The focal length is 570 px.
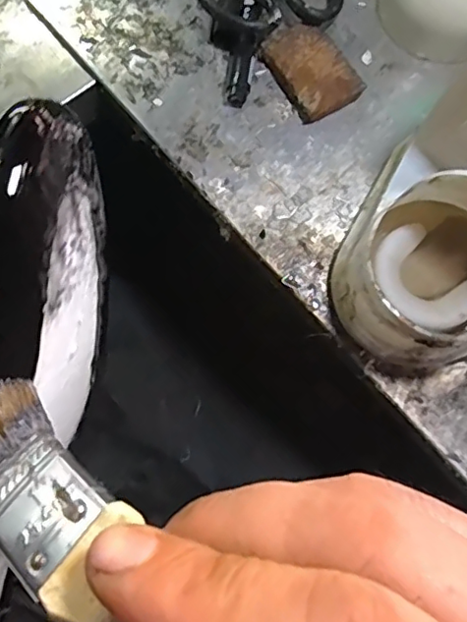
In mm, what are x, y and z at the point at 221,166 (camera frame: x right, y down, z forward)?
(-8, -101, 385)

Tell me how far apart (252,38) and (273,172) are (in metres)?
0.10

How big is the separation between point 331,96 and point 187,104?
0.335 ft

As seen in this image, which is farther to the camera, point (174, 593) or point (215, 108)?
point (215, 108)

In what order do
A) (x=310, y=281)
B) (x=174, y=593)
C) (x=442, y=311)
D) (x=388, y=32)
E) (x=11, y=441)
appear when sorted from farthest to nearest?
(x=388, y=32)
(x=310, y=281)
(x=442, y=311)
(x=11, y=441)
(x=174, y=593)

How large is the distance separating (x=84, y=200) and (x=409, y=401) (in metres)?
0.26

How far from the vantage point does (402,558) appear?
9.8 cm

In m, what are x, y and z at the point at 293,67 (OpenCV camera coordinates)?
(0.043, -0.174, 0.391)

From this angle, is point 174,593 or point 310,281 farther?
point 310,281

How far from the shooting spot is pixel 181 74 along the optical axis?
399 millimetres

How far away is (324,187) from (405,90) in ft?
0.34

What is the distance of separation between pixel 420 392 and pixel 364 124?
0.620ft

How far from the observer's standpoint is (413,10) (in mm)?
395

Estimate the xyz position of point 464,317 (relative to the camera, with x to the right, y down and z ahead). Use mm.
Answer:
(130, 3, 327)

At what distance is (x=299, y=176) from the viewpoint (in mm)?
387

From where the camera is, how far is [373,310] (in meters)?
0.32

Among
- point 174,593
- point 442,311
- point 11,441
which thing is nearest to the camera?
point 174,593

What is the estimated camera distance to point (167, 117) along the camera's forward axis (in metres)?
0.39

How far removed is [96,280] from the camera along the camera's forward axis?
18.8 centimetres

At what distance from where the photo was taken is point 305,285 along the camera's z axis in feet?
1.21

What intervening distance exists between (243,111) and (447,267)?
17.4 cm

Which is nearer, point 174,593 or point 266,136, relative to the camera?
point 174,593

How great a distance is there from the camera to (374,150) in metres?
0.40
